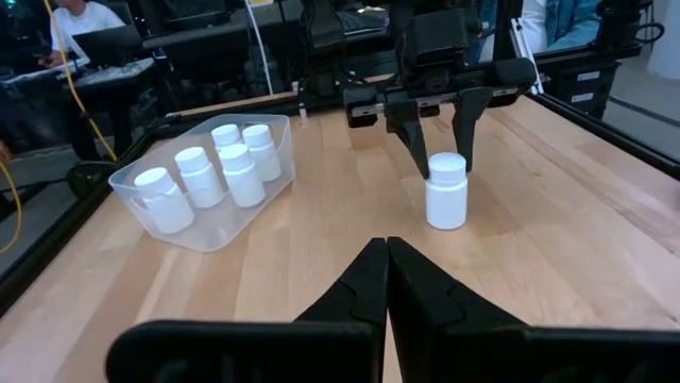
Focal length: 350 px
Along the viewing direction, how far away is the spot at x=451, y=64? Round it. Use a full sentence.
The camera is separated from the spot at x=451, y=64 by 33 cm.
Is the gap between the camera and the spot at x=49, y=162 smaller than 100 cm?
no
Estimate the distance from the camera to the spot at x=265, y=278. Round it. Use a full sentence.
Measured from the camera, the spot at x=265, y=278 is 33 cm away.
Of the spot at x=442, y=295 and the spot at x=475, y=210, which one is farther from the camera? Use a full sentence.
Seen from the camera, of the spot at x=475, y=210 and the spot at x=442, y=295 the further one is the spot at x=475, y=210.
